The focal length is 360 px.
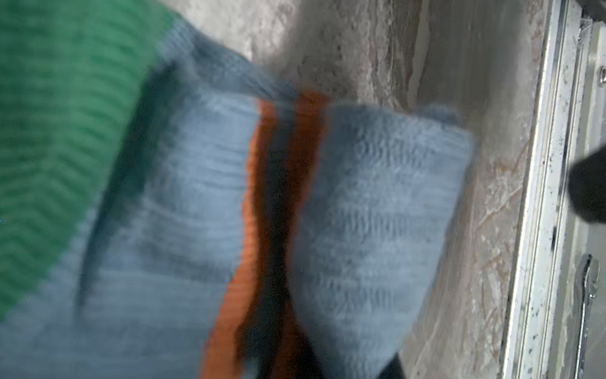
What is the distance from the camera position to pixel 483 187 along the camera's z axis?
0.479ft

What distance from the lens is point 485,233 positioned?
15.2 cm

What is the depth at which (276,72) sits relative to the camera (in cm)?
8.6

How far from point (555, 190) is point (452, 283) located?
98mm

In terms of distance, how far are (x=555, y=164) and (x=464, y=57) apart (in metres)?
0.102

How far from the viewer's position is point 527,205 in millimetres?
170

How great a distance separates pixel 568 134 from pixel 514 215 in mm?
66

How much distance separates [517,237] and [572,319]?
88 mm

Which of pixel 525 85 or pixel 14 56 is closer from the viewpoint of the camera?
pixel 14 56

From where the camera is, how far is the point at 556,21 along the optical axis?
16.2cm

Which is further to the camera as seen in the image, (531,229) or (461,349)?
(531,229)

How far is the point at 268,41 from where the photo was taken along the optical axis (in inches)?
3.30

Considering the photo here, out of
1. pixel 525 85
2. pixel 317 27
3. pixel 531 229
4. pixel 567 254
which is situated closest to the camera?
pixel 317 27

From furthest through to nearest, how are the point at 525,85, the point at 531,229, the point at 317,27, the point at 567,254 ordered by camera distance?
1. the point at 567,254
2. the point at 531,229
3. the point at 525,85
4. the point at 317,27

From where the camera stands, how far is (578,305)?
0.213 meters

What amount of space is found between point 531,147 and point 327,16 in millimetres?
132

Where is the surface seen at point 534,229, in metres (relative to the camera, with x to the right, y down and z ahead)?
(0.123, 0.020, 0.180)

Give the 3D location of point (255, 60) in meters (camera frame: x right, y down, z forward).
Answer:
(-0.011, -0.028, 0.083)

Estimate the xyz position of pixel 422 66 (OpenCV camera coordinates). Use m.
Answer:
(0.040, -0.039, 0.114)

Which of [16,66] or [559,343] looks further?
[559,343]

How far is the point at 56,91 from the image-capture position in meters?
0.050

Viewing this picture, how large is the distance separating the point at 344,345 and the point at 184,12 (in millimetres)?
68

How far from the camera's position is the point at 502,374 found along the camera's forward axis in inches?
7.12
